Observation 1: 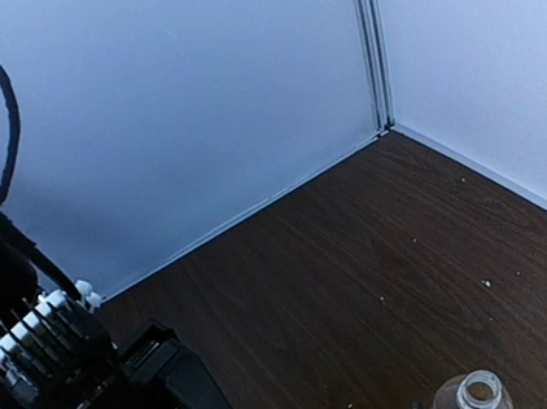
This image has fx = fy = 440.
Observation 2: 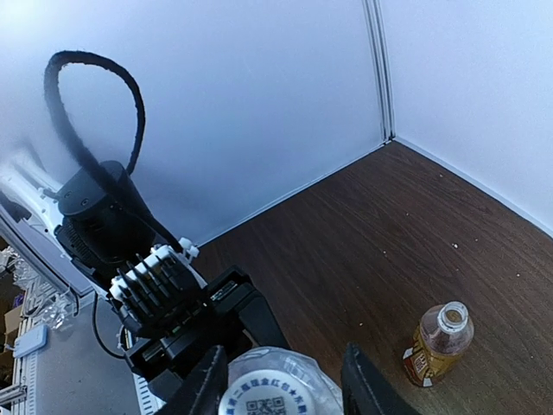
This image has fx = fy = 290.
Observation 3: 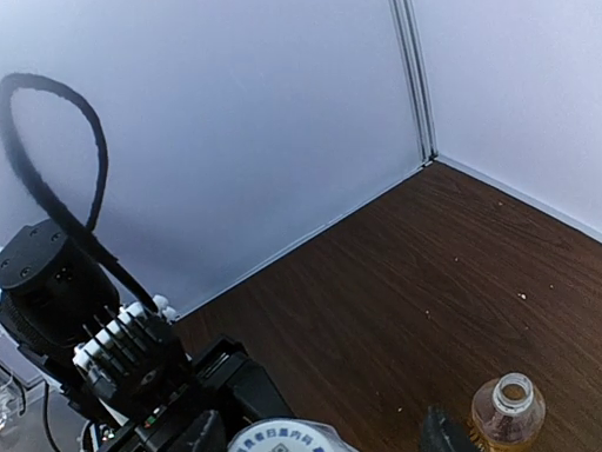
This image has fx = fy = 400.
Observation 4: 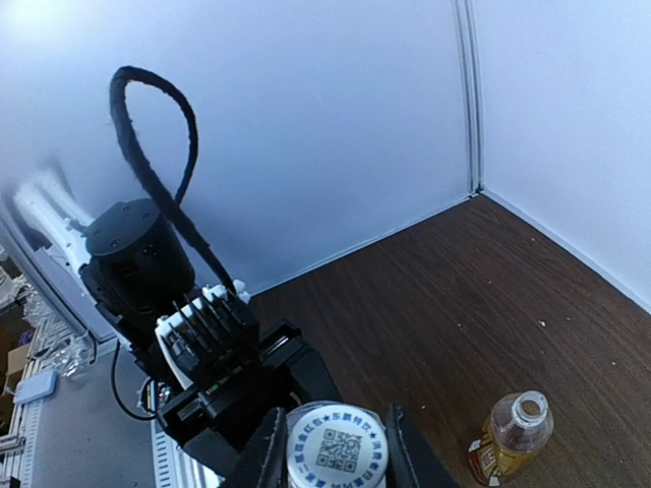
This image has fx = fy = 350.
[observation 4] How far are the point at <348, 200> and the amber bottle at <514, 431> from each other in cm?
Roughly 55.2cm.
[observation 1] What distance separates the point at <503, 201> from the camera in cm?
Roughly 61.5cm.
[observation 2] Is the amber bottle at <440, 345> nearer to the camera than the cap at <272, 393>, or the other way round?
The cap.
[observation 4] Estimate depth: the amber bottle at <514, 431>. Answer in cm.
Roughly 23.9cm.
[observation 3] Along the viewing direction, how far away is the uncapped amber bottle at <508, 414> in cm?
Roughly 24.5cm.
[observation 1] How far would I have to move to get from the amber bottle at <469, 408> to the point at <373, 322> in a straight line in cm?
Roughly 26.4cm.
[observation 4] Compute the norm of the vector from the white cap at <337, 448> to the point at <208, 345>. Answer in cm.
Roughly 7.3cm.
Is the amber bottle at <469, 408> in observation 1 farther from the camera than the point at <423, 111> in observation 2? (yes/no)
No.
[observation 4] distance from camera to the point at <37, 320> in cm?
Roughly 73.9cm.
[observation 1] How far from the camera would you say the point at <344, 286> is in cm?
Roughly 57.3cm.
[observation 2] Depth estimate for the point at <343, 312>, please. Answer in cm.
Roughly 46.0cm.
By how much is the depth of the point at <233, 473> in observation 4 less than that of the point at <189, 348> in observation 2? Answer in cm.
9.1cm.
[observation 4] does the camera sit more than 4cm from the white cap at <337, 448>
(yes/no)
Yes.
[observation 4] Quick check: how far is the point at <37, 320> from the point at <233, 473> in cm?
Roughly 109.7cm.
